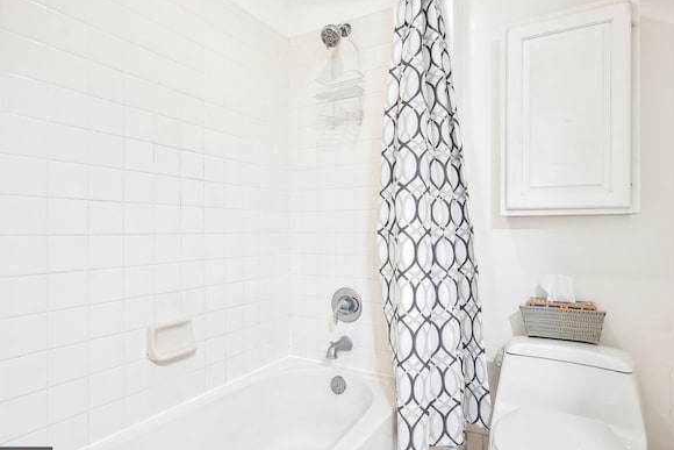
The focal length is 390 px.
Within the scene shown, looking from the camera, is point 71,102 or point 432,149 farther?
point 432,149

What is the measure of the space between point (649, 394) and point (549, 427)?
589mm

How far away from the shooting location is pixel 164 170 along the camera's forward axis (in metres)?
1.47

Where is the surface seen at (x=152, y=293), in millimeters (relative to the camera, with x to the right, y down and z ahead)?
(-674, 251, 1427)

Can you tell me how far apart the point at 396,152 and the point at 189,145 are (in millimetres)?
832

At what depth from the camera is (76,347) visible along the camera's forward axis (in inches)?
47.4

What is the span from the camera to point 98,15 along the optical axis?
126 cm

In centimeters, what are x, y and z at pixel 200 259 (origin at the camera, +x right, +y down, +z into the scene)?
(-57, 14, 161)

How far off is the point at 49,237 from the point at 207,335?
72cm

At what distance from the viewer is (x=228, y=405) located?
5.38 feet

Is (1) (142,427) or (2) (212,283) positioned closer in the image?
(1) (142,427)

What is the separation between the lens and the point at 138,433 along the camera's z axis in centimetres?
133

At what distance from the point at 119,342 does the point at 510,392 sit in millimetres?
1473

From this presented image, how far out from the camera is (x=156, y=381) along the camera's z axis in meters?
1.43

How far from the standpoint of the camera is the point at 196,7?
160 centimetres

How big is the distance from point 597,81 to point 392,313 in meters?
1.26

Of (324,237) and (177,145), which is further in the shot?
(324,237)

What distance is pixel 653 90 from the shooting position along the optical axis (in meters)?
1.52

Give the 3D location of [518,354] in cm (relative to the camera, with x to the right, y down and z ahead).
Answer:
(73, 52, 154)

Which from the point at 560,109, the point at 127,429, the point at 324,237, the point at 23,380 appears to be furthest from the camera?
the point at 324,237

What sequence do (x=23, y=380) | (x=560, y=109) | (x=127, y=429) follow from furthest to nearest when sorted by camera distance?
(x=560, y=109) → (x=127, y=429) → (x=23, y=380)

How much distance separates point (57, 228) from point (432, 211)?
1272mm

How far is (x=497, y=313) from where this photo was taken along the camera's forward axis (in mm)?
1801
